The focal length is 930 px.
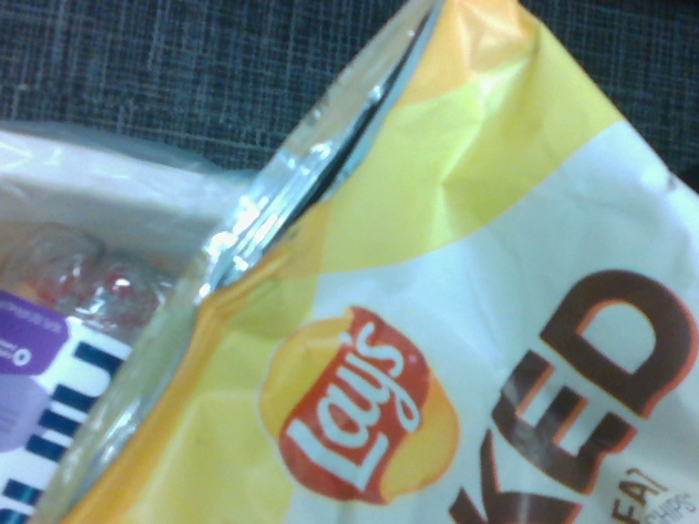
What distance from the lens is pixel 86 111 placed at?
0.927 feet

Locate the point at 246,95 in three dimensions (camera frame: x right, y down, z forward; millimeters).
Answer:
(-32, -52, 292)

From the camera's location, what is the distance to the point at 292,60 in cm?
29.6

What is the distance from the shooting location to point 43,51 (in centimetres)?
28.3

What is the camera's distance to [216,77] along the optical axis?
0.29 m

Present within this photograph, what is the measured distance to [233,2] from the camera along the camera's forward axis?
0.971ft

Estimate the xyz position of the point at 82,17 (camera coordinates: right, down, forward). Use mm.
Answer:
(-80, -73, 287)

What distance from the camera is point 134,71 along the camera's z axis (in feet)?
0.94

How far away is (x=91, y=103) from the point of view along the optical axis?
28.3 cm

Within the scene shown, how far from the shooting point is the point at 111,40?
287 mm

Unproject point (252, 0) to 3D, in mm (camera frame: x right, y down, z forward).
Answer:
(-30, -82, 297)

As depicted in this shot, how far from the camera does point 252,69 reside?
294mm
